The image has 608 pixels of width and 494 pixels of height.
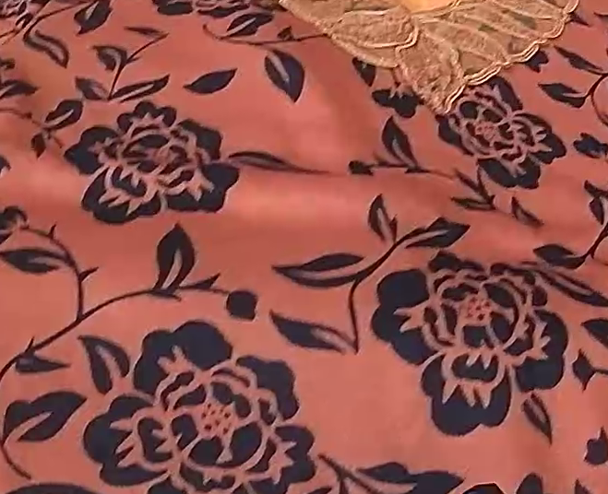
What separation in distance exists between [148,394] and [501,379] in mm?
123

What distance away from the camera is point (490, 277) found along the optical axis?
208 mm

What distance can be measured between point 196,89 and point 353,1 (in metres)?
0.119

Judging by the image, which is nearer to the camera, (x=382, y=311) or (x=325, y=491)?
(x=325, y=491)

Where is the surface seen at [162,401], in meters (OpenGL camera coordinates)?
(-0.047, -0.051, -0.179)

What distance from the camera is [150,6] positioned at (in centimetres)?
29.1

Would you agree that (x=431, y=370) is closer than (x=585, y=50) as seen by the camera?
Yes

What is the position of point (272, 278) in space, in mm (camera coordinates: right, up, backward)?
(-11, -11, -198)

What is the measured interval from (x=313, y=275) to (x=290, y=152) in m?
0.067

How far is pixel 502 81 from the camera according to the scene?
0.293 metres

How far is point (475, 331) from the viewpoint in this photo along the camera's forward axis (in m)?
0.192

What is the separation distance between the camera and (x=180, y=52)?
26.9 centimetres

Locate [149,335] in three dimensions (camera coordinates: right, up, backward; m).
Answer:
(-0.053, -0.030, -0.187)

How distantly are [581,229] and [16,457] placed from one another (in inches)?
10.09

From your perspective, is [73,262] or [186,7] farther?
[186,7]

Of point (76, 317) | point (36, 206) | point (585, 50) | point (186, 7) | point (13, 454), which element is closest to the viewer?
point (13, 454)

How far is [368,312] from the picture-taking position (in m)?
0.192

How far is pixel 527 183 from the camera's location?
25.9 centimetres

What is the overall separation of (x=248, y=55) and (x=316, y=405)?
17.5 cm

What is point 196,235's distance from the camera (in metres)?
0.211

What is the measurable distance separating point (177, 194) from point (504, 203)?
145 mm

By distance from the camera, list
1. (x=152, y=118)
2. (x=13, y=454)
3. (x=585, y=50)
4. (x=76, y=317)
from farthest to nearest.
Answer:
(x=585, y=50), (x=152, y=118), (x=76, y=317), (x=13, y=454)

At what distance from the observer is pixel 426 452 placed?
17.8cm
